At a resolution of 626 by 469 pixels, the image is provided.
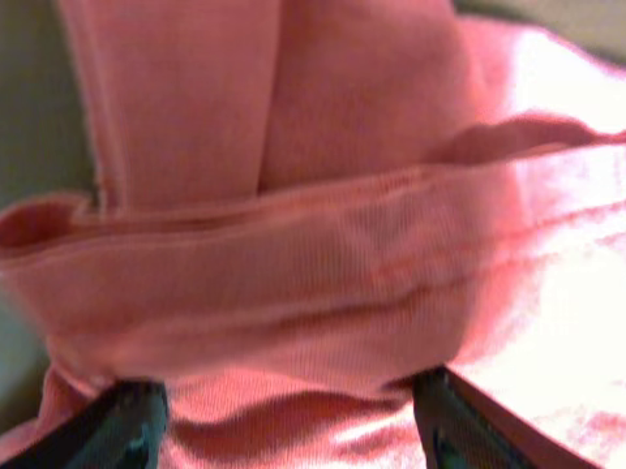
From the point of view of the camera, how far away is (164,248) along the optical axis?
8.8cm

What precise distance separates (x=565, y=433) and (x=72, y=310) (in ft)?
0.480

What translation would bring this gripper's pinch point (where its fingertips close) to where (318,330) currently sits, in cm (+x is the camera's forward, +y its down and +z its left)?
(0.1, -1.2, -0.7)

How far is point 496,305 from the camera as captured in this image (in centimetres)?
10.6

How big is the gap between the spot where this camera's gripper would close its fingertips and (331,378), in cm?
1.1

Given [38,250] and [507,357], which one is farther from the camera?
[507,357]

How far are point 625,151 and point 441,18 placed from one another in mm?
60

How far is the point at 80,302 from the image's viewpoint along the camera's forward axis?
8.7 centimetres

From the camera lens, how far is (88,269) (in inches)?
3.35

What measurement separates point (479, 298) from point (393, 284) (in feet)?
0.076

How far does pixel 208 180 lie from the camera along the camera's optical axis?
0.088 metres

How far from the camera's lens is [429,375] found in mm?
91

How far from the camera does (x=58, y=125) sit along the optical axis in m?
0.079

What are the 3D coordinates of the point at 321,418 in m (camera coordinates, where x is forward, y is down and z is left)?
(0.104, 0.045, -0.002)

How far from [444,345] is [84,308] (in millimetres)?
82

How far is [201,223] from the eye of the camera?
89 mm

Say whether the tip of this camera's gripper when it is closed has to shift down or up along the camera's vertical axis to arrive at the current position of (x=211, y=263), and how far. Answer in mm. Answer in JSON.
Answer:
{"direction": "up", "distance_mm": 28}

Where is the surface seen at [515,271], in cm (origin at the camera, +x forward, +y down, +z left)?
(10.6, 0.9, -5.0)

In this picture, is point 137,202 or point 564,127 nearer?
point 137,202

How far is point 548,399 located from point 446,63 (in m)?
0.101

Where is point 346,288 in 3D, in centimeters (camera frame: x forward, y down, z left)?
(9.5, 1.2, -0.7)

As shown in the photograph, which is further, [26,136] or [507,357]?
[507,357]

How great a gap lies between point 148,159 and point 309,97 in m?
0.036

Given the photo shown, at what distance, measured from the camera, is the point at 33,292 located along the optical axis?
84mm

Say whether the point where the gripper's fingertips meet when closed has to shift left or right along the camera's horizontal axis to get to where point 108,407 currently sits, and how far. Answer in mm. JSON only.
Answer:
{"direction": "left", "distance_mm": 28}
